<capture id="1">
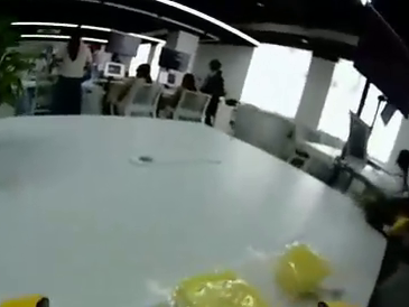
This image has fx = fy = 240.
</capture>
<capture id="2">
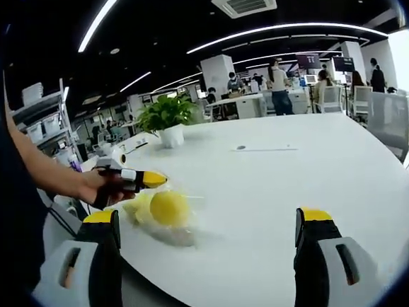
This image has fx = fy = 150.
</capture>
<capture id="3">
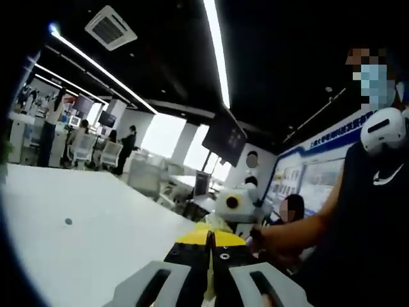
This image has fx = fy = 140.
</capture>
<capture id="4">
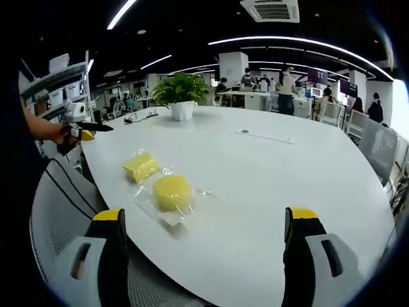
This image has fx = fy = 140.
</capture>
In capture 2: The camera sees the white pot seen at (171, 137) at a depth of eight hundred seventy-eight millimetres.
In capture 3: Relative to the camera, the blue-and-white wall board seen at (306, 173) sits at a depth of two thousand forty-nine millimetres.
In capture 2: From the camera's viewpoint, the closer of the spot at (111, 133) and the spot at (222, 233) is the spot at (222, 233).
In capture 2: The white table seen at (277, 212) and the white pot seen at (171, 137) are seven hundred thirty-one millimetres apart.
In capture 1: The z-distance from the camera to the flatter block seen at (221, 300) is one hundred ninety-four millimetres.
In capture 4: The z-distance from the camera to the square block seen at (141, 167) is three hundred forty millimetres.
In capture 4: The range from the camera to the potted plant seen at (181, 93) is seven hundred sixty-five millimetres.
